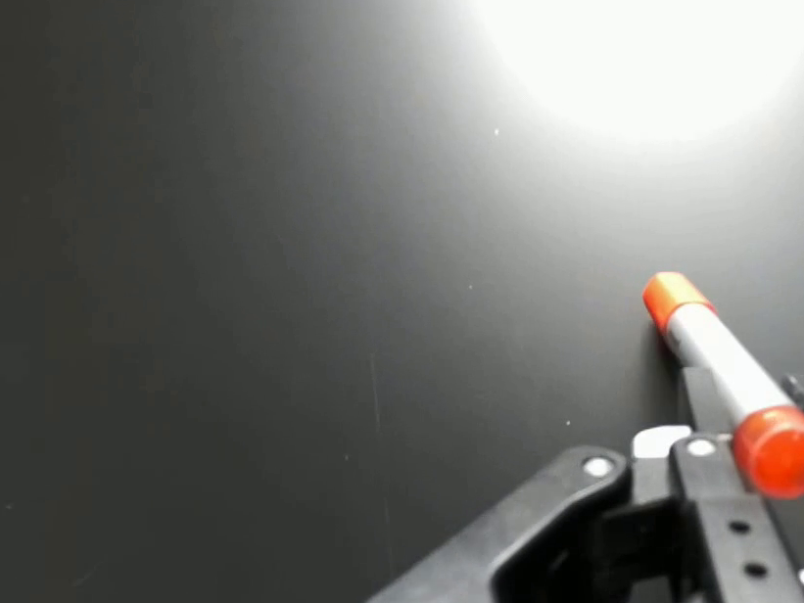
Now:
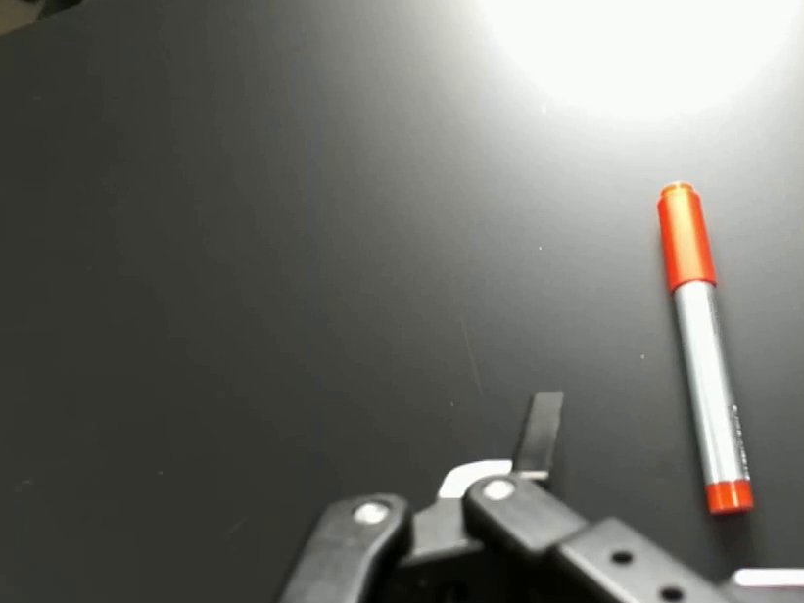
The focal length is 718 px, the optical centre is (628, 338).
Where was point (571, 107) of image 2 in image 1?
[526, 130]
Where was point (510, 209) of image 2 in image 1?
[444, 238]
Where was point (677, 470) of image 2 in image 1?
hidden
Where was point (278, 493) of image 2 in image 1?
[138, 541]
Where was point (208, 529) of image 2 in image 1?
[52, 575]
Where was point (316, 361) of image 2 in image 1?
[205, 391]
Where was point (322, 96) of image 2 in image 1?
[259, 94]
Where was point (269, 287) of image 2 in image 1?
[168, 301]
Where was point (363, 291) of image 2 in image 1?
[270, 315]
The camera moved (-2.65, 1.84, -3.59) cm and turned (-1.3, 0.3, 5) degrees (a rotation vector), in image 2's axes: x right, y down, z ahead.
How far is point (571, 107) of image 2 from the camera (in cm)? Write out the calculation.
Match in image 1: (526, 130)
Lens distortion: small
Corrected for the turn = (526, 130) rotated by (1.3, -0.3, -5) degrees = (503, 122)
Parallax in x = 503 - 571 = -68 px
Pixels from centre = 503 - 628 = -125 px
Depth = (focal length * move right - pixels from centre * move ahead) / parallax = (718 * (-2.65) - (-125) * (-3.59)) / (-68) = (-1902.7 - 448.75) / (-68) = -2351.45 / (-68) = 34.6 cm
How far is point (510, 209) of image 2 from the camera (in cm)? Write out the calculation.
Match in image 1: (444, 238)
Lens distortion: small
Corrected for the turn = (444, 238) rotated by (1.3, -0.3, -5) degrees = (431, 238)
Parallax in x = 431 - 510 = -79 px
Pixels from centre = 431 - 628 = -197 px
Depth = (focal length * move right - pixels from centre * move ahead) / parallax = (718 * (-2.65) - (-197) * (-3.59)) / (-79) = (-1902.7 - 707.23) / (-79) = -2609.93 / (-79) = 33.0 cm
